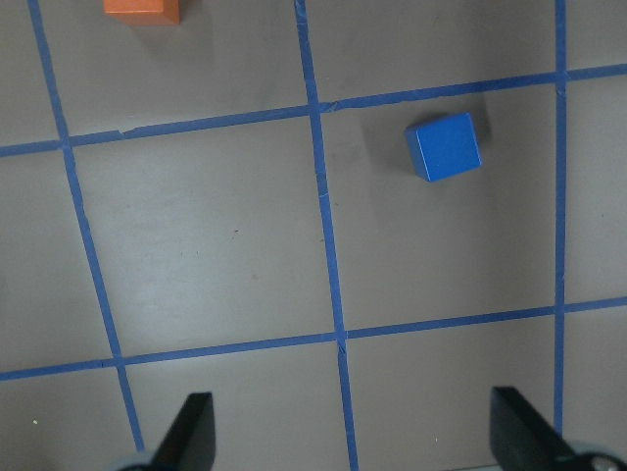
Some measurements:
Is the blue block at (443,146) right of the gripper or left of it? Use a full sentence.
The lateral correction needed for the blue block at (443,146) is to the right.
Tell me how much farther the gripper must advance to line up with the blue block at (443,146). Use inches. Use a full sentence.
The forward offset of the blue block at (443,146) from the gripper's fingertips along the gripper's pointing direction is 9.8 in.
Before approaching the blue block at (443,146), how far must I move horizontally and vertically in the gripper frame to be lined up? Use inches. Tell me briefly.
Go 3.9 in to the right and 4.5 in up.
